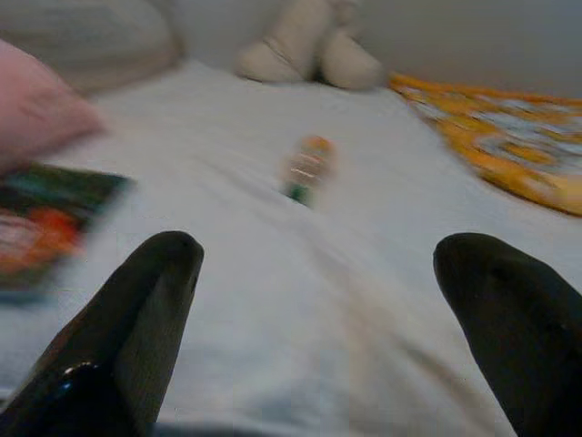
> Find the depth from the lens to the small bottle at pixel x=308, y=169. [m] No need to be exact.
0.56 meters
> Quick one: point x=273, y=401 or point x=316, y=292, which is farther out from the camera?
point x=316, y=292
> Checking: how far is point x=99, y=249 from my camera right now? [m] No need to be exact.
0.39 meters
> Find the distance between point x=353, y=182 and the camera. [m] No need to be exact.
0.60 meters
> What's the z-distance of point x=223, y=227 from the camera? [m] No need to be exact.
0.44 meters
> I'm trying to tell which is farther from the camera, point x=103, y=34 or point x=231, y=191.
point x=103, y=34
